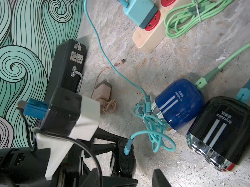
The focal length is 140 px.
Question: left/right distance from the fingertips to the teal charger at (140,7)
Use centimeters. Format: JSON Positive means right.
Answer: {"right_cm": 2.4}

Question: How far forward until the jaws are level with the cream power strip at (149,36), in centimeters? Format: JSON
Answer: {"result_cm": 20.7}

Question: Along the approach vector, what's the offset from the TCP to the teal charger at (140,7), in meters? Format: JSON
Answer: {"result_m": 0.200}

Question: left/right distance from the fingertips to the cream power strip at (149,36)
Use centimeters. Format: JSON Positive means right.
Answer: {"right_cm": 4.4}

